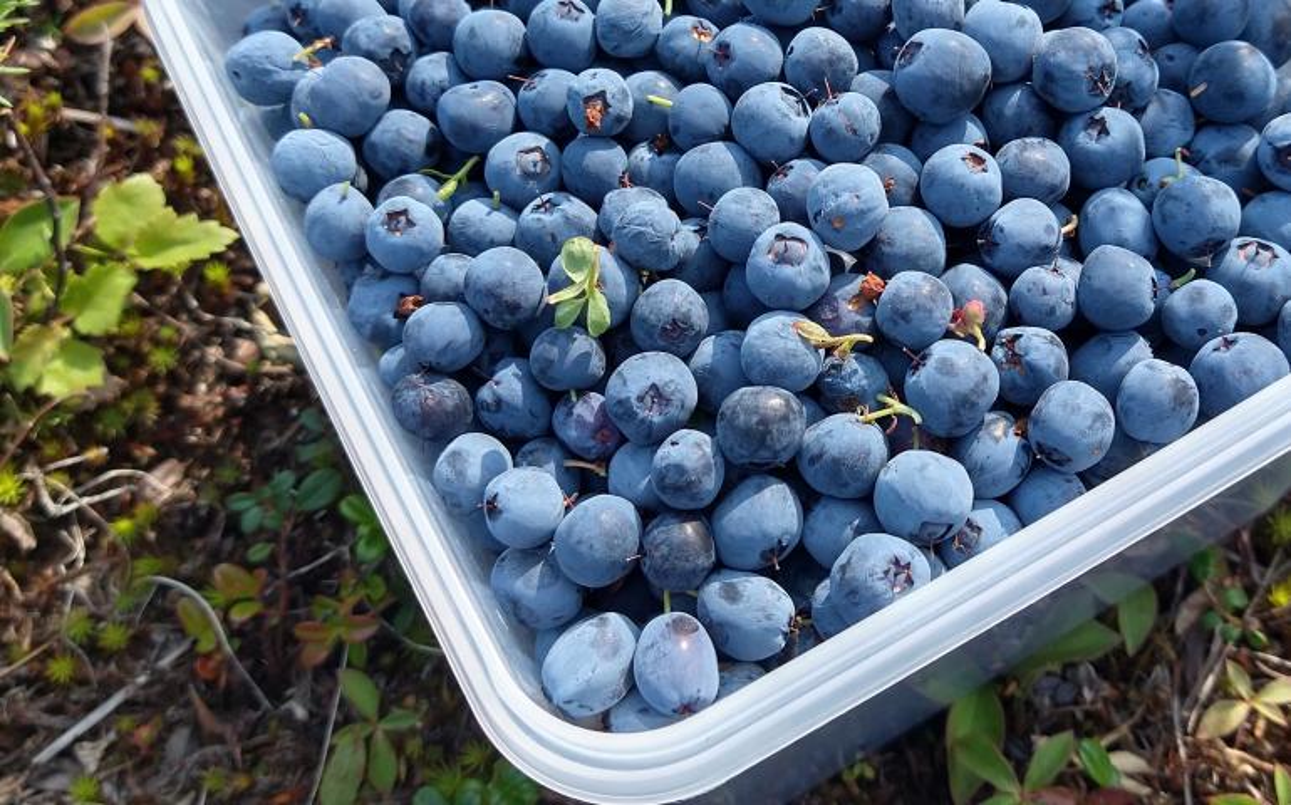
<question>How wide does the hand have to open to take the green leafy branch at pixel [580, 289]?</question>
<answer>about 0.6 centimetres</answer>
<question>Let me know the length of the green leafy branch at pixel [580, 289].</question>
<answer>about 1.1 centimetres</answer>
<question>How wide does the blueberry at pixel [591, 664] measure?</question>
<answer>about 0.9 centimetres</answer>
